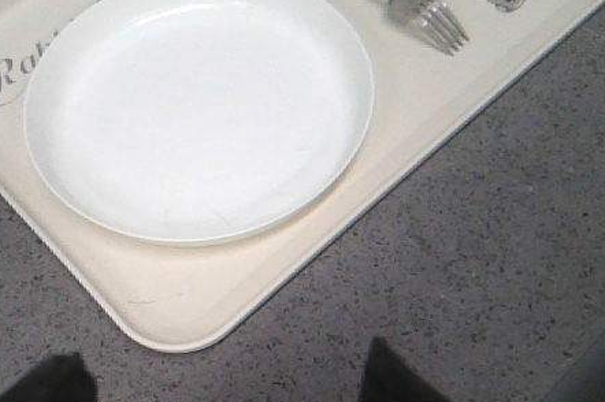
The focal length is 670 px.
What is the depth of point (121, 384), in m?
0.300
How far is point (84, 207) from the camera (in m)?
0.336
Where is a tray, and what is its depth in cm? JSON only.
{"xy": [177, 297], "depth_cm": 31.7}
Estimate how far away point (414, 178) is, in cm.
33.7
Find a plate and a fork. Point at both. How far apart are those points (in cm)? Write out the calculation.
Plate: pixel (199, 105), depth: about 37.0 cm
Fork: pixel (414, 3), depth: about 37.9 cm
Offset across the image: about 13.4 cm
Depth offset = 37.9 - 37.0 = 0.9 cm
Straight-line distance = sqrt(offset across the image^2 + depth offset^2) = sqrt(13.4^2 + 0.9^2) = 13.4 cm
